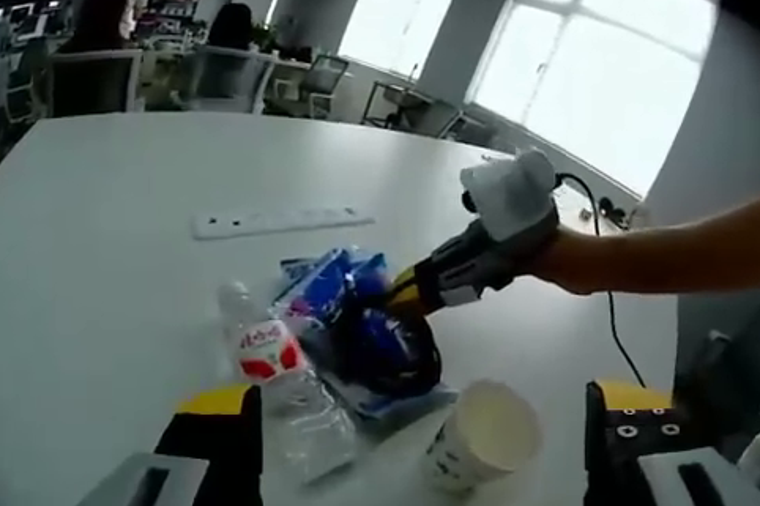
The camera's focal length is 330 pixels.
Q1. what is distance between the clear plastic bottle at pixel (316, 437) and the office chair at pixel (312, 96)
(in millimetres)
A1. 2782 millimeters.

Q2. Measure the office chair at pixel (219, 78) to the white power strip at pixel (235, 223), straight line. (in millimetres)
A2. 1507 millimeters.

